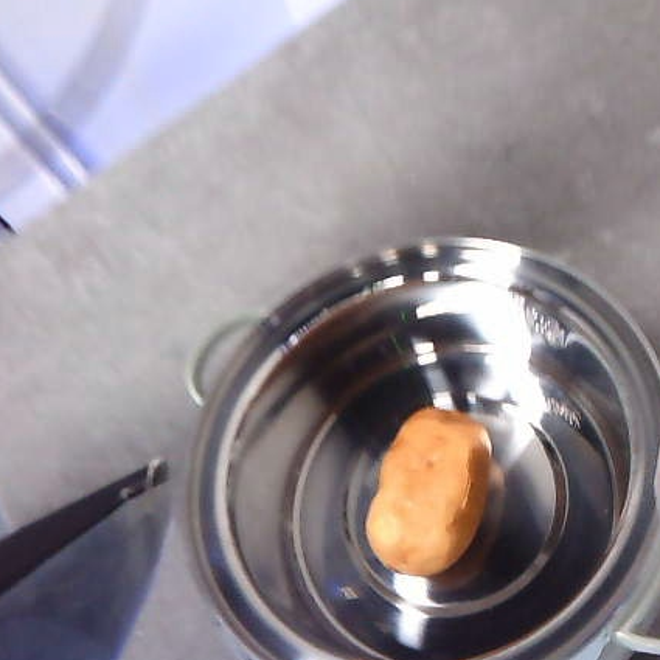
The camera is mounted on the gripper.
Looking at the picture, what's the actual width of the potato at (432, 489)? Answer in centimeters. 5.6 cm.
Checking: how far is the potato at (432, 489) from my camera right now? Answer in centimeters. 35.4 cm.
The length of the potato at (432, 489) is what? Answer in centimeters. 8.7 cm.
